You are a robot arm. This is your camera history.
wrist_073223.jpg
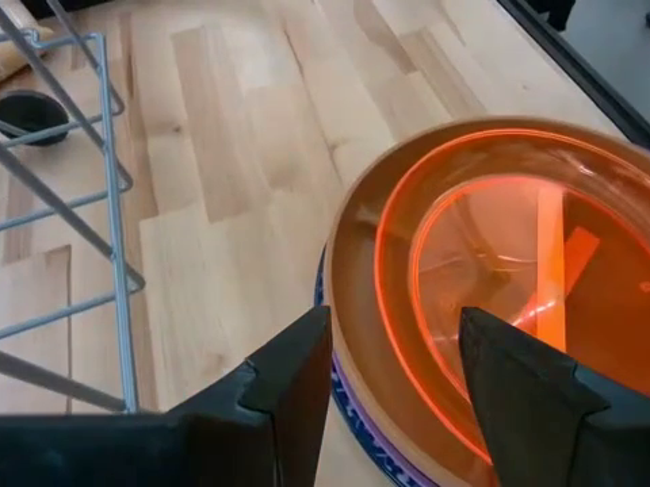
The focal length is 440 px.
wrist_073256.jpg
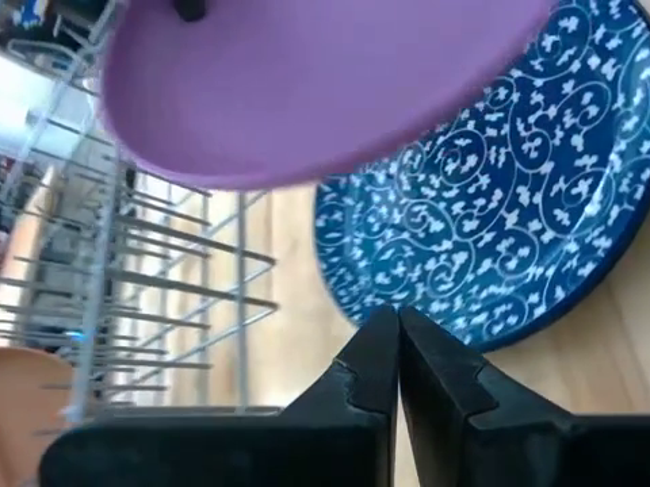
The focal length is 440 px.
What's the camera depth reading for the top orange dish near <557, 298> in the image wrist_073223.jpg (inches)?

6.9 in

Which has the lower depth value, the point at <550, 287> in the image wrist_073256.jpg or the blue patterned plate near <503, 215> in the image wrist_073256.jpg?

the point at <550, 287> in the image wrist_073256.jpg

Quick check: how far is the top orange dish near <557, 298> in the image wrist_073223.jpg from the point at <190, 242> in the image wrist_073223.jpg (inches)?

8.1 in

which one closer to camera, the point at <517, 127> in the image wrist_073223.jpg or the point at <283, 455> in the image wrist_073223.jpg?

the point at <283, 455> in the image wrist_073223.jpg

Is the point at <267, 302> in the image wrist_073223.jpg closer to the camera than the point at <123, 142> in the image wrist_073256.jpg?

no

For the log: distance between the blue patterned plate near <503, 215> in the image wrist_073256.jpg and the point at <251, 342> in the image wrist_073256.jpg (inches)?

10.0 in

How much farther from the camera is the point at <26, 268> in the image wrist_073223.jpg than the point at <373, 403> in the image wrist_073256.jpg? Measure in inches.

8.7 in

